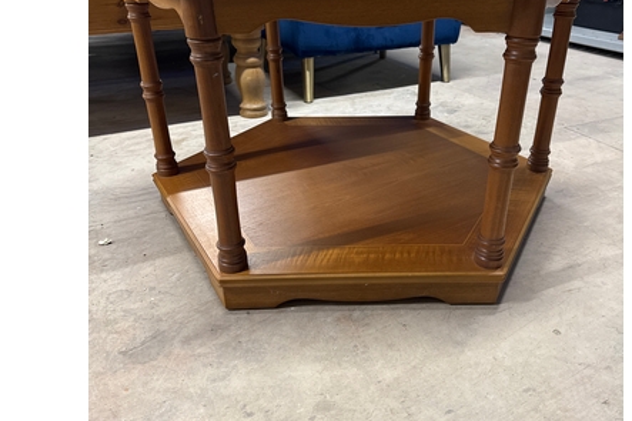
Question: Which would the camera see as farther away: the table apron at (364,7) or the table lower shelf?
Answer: the table lower shelf

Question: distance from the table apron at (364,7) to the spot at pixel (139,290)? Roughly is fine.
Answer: approximately 576 mm

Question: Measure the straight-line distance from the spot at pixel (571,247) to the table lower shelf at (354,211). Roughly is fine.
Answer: approximately 389 mm

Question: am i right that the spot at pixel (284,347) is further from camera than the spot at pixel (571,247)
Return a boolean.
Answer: false

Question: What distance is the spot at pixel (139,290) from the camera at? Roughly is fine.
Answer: approximately 1185 mm

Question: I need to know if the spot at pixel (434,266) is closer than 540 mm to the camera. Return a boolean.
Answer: false

